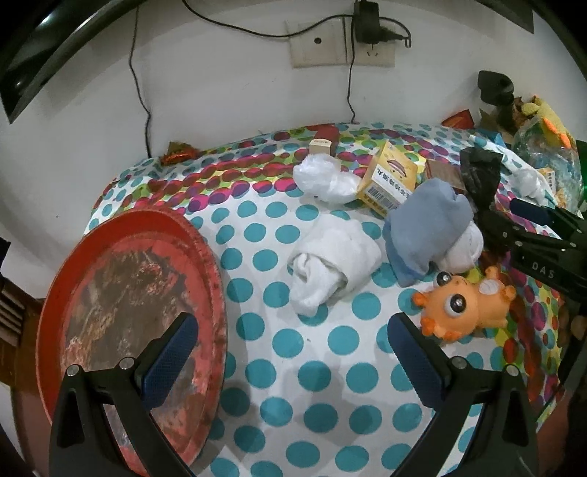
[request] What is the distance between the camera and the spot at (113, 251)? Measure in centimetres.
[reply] Roughly 25.1 centimetres.
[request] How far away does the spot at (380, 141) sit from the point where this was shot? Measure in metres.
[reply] I'd say 0.311 metres.
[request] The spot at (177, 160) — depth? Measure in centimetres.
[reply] Depth: 34.8 centimetres.
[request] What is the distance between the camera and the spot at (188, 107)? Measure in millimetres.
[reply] It's about 294 millimetres away.
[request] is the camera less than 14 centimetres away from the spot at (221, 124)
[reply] no
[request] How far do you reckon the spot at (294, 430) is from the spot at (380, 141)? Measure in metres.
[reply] 0.381 metres or so.
